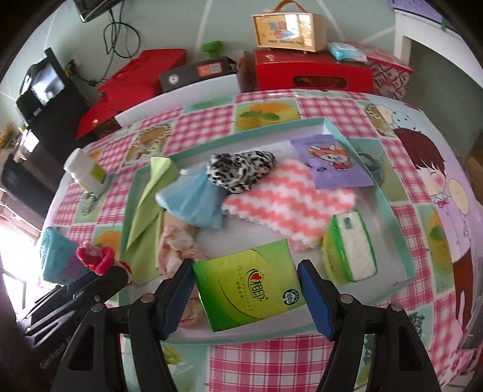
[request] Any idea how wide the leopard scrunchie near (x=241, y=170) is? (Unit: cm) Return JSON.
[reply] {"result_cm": 4.1}
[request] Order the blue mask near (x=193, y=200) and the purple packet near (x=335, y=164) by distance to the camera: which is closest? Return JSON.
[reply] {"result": "purple packet"}
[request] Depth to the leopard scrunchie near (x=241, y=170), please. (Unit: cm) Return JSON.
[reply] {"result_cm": 15.9}
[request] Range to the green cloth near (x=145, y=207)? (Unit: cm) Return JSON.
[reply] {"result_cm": 20.1}
